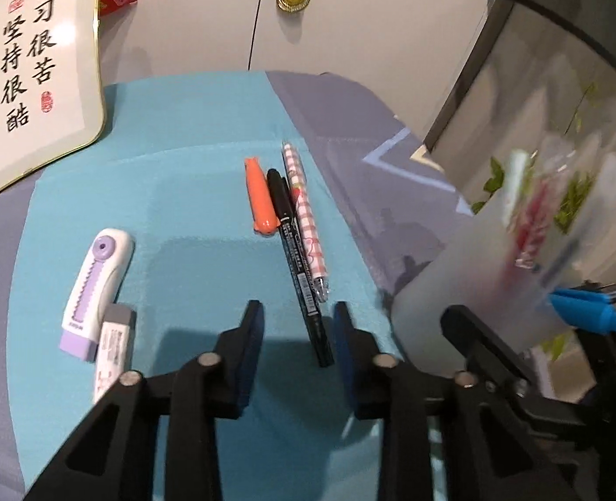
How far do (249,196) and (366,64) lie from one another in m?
0.51

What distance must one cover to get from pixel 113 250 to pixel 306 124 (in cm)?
20.9

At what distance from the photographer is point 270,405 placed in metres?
0.11

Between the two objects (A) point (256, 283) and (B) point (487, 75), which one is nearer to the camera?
(A) point (256, 283)

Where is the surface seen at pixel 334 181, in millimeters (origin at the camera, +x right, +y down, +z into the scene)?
(21, -54, 207)

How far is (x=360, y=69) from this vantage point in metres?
0.49

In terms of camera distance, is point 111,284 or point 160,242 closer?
point 111,284

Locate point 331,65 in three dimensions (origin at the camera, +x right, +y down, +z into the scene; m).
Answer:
(0.052, -0.391, 0.473)

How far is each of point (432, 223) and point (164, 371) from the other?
0.719 feet

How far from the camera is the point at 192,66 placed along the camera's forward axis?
39.8 centimetres

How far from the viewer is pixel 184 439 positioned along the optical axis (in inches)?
1.82

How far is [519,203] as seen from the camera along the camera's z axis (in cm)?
8.2

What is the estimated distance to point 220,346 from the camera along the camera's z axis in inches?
3.41

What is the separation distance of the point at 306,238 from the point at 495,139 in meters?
0.70

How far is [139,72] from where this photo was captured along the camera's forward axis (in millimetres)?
361

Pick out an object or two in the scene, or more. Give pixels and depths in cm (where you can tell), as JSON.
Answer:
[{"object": "black pen", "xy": [296, 258], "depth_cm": 15.3}, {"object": "framed calligraphy board", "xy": [21, 69]}, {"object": "eraser", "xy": [110, 349], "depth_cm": 9.7}, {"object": "cup", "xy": [476, 279], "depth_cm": 9.4}, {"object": "orange marker", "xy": [260, 196], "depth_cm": 17.0}, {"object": "pink checked pen", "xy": [305, 218], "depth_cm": 16.9}]

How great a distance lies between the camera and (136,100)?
22.0 cm

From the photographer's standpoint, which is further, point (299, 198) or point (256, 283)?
point (299, 198)
